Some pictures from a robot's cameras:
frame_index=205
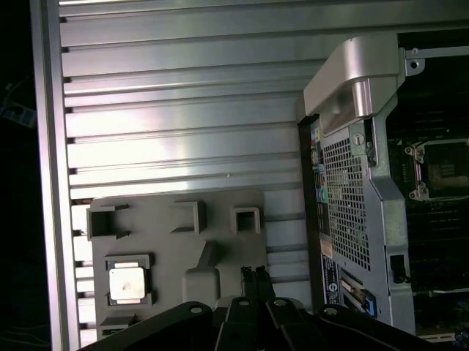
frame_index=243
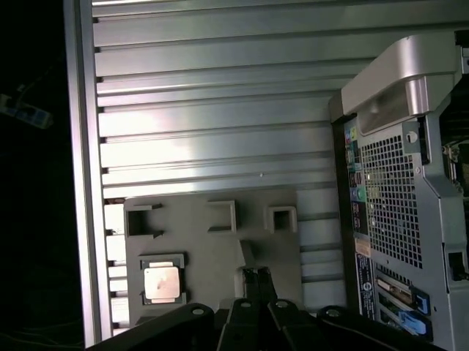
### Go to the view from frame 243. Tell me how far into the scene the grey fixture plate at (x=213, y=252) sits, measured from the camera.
14.3 inches

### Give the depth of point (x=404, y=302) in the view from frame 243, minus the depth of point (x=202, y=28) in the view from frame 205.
-4.1 inches

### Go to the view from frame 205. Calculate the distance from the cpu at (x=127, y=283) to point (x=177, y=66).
11.0 inches

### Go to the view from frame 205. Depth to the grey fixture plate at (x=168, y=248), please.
14.3 inches

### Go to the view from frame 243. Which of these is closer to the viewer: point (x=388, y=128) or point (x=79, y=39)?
point (x=388, y=128)

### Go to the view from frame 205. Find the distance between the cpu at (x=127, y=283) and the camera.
13.7 inches

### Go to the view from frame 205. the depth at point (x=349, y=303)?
12.6 inches

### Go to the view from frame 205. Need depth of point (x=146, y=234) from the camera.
14.3 inches

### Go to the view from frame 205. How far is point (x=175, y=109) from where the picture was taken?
14.7 inches

